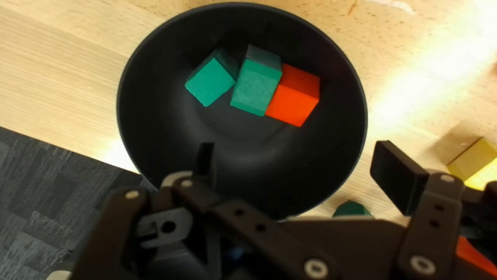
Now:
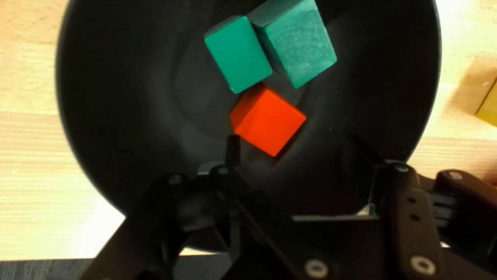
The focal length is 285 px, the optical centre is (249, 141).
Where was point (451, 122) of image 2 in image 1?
[425, 164]
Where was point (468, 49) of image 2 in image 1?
[457, 112]
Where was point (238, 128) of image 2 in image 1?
moved
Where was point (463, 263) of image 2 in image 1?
on the gripper
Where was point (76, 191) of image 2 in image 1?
hidden
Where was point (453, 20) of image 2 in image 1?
[452, 86]
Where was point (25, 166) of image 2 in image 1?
[98, 87]
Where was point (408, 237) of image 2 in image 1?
on the gripper
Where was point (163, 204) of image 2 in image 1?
on the gripper
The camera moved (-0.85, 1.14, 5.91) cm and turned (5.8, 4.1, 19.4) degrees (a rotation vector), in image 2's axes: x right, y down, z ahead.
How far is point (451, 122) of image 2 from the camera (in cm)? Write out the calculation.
In image 1: (425, 164)
Lens distortion: small
Corrected for the turn = (425, 164) rotated by (-5.8, -4.1, -19.4) degrees = (401, 137)
Disparity in x = 401 - 451 = -50 px
Pixels from centre = 401 - 249 = 152 px
Depth = (focal length · move right - pixels from centre · move ahead) / disparity = (285 · (-0.85) - 152 · 5.91) / (-50) = (-242.25 - 898.32) / (-50) = -1140.57 / (-50) = 22.8 cm
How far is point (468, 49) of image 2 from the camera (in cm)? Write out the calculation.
In image 1: (457, 112)
Lens distortion: small
Corrected for the turn = (457, 112) rotated by (-5.8, -4.1, -19.4) degrees = (409, 81)
Disparity in x = 409 - 468 = -59 px
Pixels from centre = 409 - 249 = 160 px
Depth = (focal length · move right - pixels from centre · move ahead) / disparity = (285 · (-0.85) - 160 · 5.91) / (-59) = (-242.25 - 945.6) / (-59) = -1187.85 / (-59) = 20.1 cm
